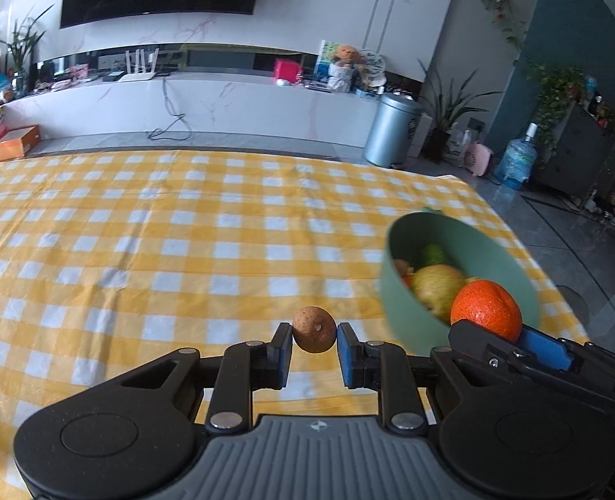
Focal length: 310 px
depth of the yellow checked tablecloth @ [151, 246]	33 centimeters.
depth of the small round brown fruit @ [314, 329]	14 centimeters.
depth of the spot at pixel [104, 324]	24 centimeters.
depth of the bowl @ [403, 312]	25 centimeters.
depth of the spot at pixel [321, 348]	14 centimeters.
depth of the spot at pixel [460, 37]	156 centimeters.
